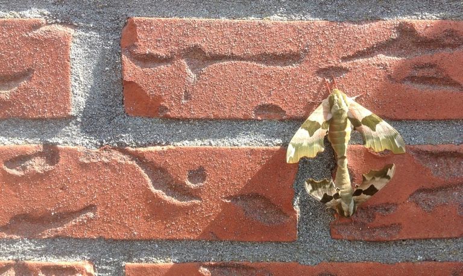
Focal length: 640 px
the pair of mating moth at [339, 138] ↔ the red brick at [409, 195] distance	1.8 inches
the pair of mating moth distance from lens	12.2 inches
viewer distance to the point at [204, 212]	12.4 inches
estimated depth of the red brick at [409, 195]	12.4 inches
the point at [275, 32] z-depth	12.2 inches
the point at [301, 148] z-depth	12.0 inches
